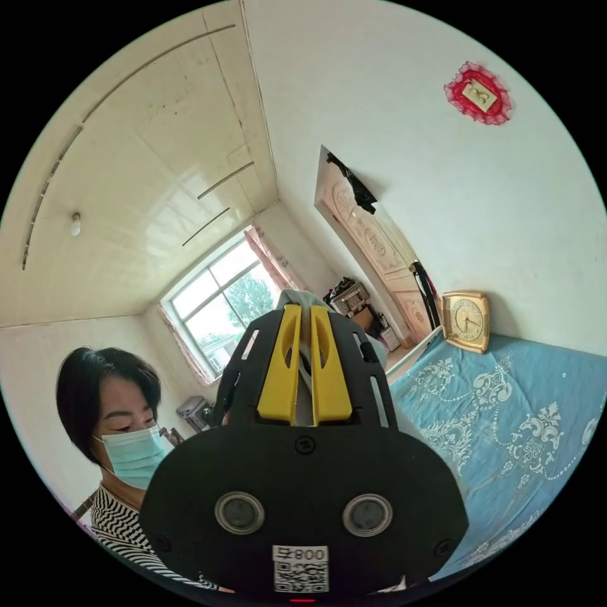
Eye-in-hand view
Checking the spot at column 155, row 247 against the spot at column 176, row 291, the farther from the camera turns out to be the spot at column 176, row 291.
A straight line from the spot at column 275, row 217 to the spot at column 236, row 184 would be 4.9 feet long.
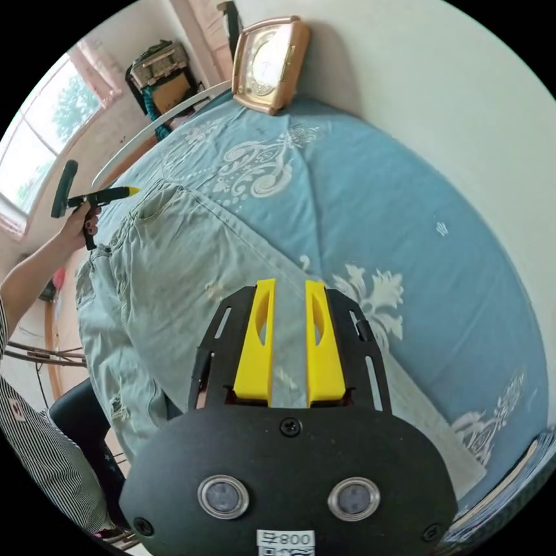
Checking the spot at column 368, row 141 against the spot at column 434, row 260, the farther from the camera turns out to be the spot at column 368, row 141.
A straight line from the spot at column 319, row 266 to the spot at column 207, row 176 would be 1.9 feet long.
